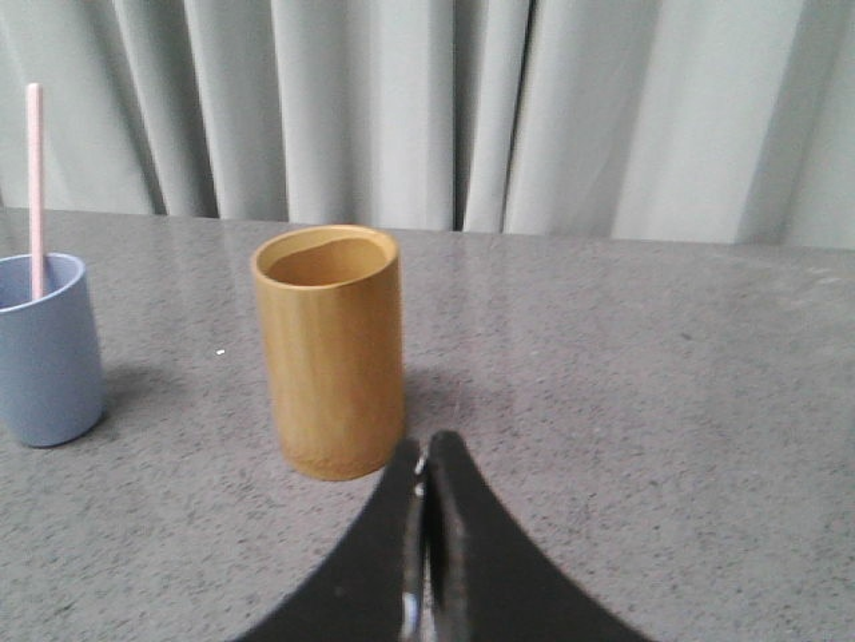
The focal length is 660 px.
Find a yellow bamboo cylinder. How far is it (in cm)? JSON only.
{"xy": [330, 404], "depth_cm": 35.5}
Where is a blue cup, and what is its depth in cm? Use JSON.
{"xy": [51, 381], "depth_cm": 39.0}
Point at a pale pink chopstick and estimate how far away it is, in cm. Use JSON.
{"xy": [34, 90], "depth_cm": 40.8}
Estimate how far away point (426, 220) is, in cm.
71.4
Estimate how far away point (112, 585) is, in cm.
32.6
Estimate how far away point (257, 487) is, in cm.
38.2
